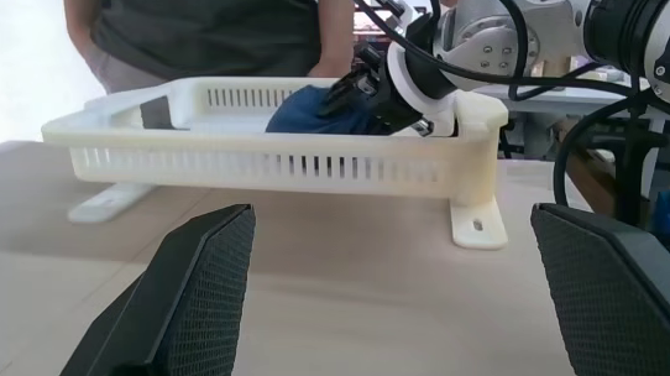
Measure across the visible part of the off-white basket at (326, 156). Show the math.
Real span ≈ 38.8 cm
Opposite edges: (42, 130), (495, 172)
Span in the image = sqrt((495 - 42)^2 + (172 - 130)^2) = 455 px
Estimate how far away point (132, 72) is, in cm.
82.0
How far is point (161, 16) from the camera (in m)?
0.783
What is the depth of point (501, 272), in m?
0.350
